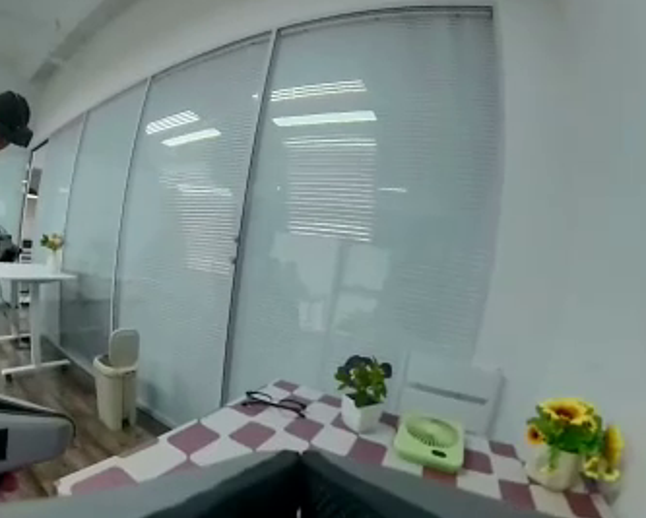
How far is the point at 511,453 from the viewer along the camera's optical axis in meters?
0.486

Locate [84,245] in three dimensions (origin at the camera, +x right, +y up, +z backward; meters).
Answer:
(-1.955, 0.181, -2.014)

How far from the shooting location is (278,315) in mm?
1283

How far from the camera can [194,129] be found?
5.263ft

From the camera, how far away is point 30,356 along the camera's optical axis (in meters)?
1.789

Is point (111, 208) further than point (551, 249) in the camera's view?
Yes

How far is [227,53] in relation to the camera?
1.593 metres

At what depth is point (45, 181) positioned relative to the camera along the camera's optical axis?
8.413 feet

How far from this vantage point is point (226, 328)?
1372 mm

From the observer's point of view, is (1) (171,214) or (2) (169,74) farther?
(2) (169,74)

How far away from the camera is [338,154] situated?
4.120 feet

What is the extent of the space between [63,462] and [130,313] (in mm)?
1005

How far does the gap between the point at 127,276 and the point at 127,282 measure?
3.9 centimetres

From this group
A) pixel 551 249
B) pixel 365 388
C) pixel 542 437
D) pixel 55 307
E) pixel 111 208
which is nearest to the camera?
pixel 542 437

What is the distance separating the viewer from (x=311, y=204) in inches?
50.34

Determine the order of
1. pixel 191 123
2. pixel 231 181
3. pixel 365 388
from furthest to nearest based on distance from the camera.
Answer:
pixel 191 123 → pixel 231 181 → pixel 365 388

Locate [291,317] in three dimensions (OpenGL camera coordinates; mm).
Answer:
(-135, -254, -1257)

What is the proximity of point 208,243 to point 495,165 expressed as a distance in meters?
1.335

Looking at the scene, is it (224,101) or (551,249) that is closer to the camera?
(551,249)

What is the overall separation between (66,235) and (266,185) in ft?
7.279

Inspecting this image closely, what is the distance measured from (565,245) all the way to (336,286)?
0.859 meters

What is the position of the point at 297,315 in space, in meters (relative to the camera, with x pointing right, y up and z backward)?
(-0.108, -0.243, -1.247)

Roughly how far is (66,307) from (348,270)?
2.607 metres
